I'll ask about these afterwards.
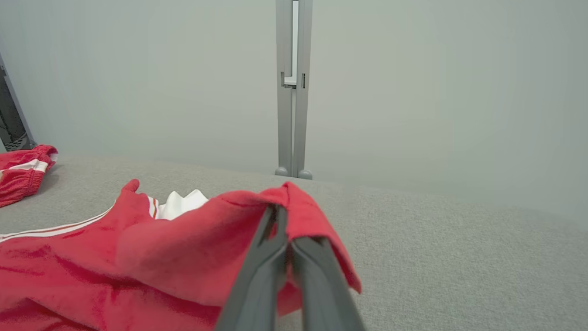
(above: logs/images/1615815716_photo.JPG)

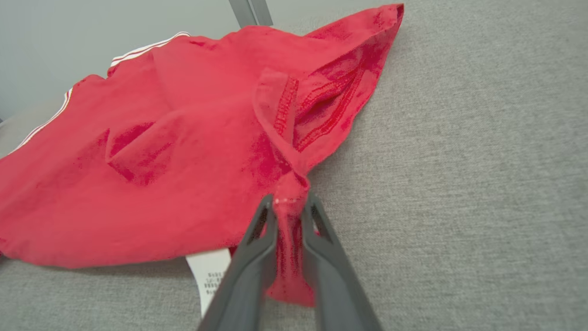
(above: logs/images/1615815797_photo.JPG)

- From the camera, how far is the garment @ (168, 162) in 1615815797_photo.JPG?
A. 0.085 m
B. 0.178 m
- B
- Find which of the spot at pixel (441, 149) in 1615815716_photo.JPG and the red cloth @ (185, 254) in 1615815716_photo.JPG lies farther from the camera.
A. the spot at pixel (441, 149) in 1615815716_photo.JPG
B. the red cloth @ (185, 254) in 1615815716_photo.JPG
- A
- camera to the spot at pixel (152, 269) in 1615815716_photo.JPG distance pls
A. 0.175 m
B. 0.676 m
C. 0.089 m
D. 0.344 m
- A
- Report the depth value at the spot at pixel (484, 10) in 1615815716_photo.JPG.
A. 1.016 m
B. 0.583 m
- B
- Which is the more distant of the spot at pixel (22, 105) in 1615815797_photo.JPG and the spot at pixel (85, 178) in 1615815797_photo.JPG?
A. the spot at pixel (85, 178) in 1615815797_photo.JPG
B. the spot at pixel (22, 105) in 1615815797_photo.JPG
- B
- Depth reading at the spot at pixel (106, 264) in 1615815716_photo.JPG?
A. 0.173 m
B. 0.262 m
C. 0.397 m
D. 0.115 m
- B
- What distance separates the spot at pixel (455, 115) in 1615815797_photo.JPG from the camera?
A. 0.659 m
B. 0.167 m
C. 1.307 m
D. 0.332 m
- B
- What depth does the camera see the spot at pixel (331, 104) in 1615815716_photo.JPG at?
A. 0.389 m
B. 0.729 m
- B
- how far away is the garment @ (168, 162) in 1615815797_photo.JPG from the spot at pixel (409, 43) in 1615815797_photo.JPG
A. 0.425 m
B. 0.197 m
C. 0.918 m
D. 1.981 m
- B
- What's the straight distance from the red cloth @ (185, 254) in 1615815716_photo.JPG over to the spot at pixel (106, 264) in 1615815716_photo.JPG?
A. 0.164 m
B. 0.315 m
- A
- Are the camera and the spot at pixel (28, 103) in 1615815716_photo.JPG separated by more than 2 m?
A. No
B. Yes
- A
